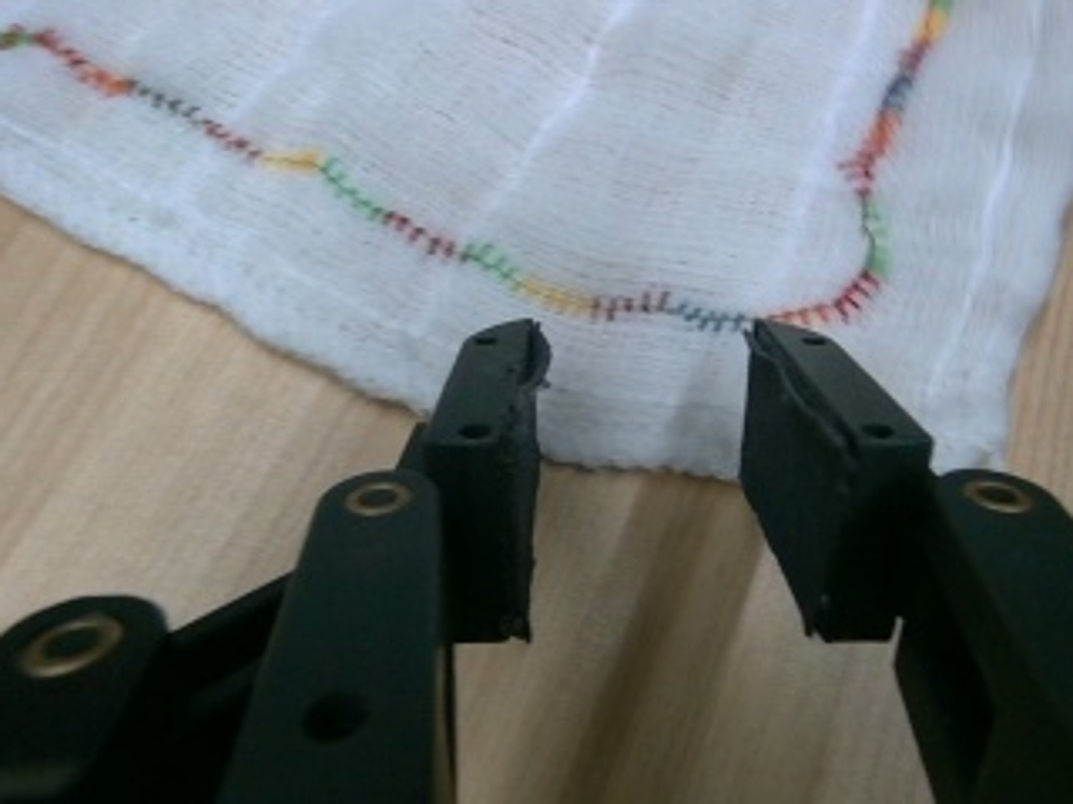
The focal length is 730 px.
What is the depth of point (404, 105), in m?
0.132
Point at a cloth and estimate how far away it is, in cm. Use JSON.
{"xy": [397, 172], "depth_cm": 12.7}
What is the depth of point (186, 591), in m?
0.102
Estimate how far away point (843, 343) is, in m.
0.116
